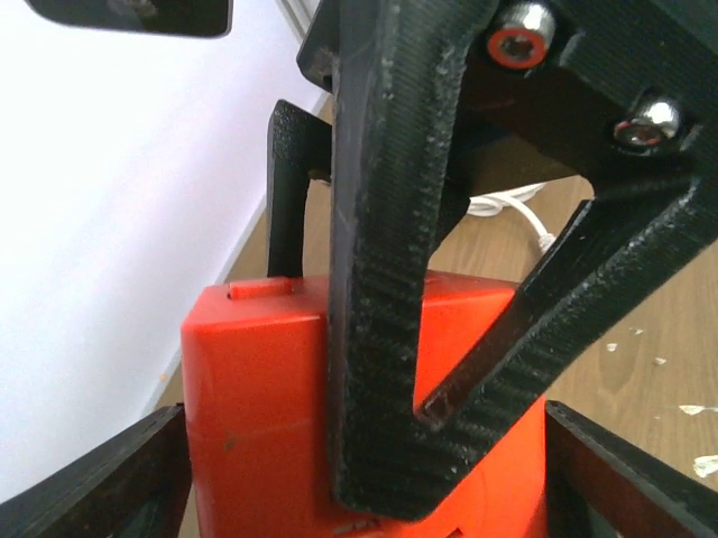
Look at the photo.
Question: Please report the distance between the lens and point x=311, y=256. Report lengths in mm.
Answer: ~520 mm

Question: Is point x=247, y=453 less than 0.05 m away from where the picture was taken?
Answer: no

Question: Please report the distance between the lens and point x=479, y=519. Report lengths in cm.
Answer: ~7.3 cm

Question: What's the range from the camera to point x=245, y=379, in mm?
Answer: ~63 mm

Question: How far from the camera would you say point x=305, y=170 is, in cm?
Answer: ~12.7 cm

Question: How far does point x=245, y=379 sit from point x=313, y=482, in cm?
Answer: ~1.9 cm

